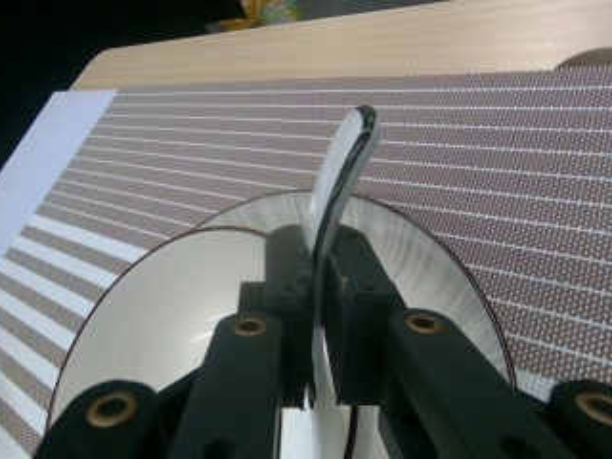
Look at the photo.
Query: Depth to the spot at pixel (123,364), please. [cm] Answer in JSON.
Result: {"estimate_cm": 16.5}
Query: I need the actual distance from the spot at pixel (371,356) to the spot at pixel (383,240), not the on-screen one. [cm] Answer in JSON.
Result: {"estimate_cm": 10.8}
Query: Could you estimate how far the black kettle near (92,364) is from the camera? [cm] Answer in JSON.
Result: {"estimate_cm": null}
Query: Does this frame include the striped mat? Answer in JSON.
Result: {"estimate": true}
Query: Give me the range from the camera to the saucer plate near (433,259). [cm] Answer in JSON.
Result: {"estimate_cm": 16.6}
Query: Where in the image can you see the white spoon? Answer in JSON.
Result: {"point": [341, 176]}
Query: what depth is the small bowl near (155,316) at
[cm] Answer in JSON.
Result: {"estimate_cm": 17.0}
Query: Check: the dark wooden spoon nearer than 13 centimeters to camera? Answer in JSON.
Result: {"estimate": null}
